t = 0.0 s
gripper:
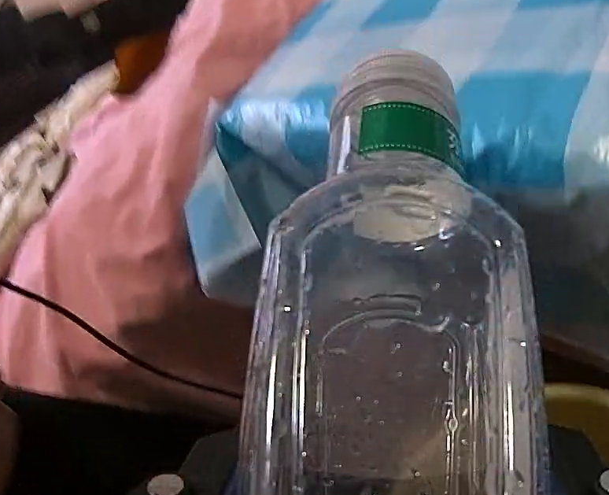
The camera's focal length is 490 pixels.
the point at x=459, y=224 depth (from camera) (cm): 9.4
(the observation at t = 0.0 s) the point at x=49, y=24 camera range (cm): 10.1
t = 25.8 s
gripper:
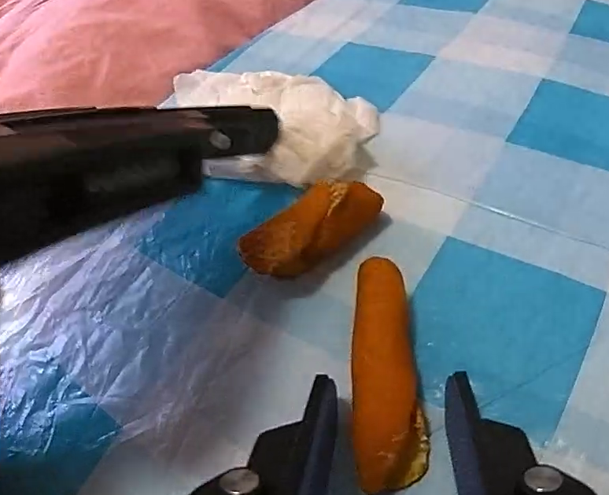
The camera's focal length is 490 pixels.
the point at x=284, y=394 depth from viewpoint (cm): 13.5
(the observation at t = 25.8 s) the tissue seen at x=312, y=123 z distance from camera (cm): 18.5
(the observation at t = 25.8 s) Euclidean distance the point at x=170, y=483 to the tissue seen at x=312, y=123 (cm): 13.7
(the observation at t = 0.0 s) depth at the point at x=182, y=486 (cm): 7.9
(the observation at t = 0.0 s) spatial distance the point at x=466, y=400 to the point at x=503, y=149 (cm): 10.6
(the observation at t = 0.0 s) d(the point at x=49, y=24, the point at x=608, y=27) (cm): 19.7
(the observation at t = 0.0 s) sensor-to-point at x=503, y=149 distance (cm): 15.7
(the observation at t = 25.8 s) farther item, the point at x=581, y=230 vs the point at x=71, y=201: point at x=581, y=230
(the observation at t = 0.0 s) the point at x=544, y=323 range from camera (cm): 25.9
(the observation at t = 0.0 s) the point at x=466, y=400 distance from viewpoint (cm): 8.1
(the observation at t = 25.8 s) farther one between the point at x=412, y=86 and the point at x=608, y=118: point at x=412, y=86
